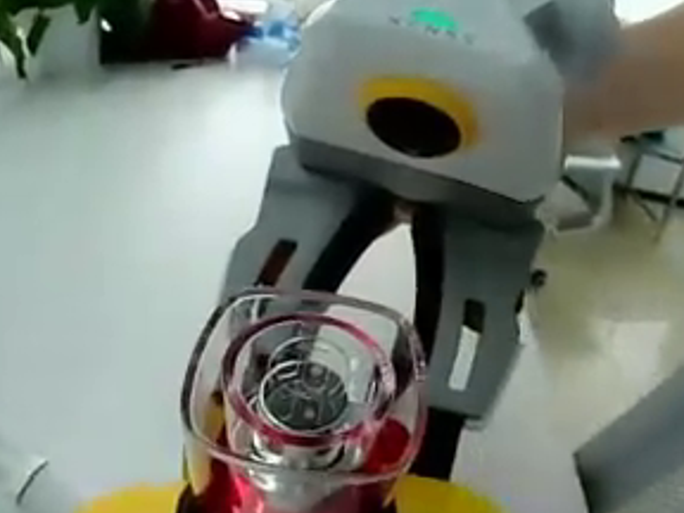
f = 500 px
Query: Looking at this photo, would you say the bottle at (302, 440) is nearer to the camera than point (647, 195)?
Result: Yes.
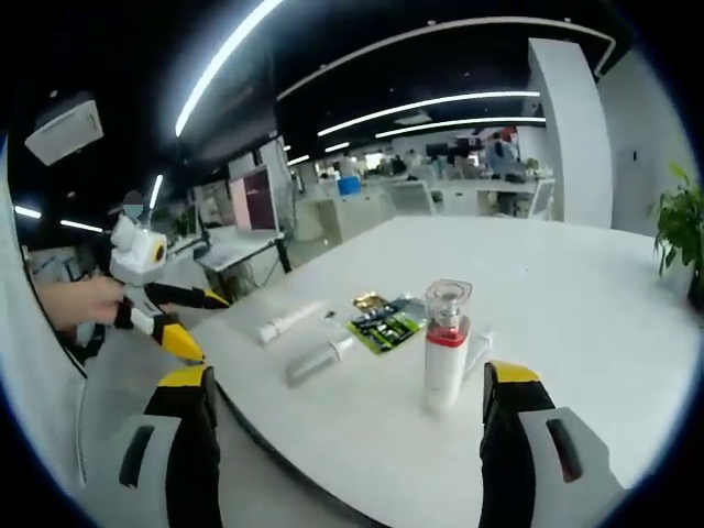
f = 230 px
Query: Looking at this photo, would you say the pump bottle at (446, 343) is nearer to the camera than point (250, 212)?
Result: Yes.
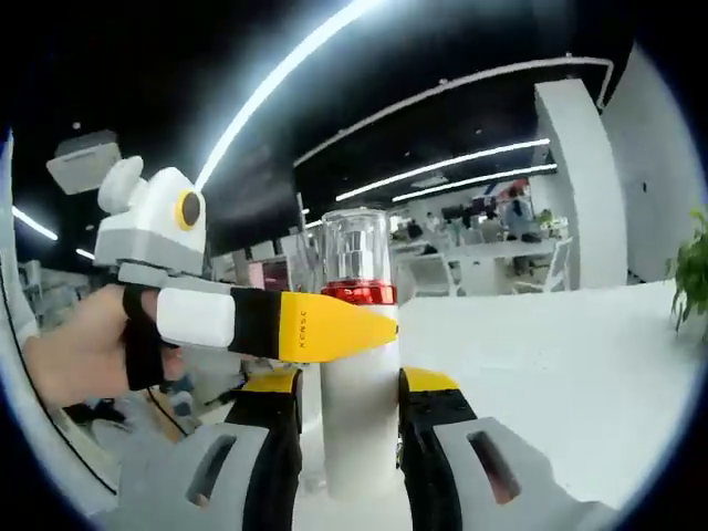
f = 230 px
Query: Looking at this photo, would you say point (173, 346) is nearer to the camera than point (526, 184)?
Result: Yes.
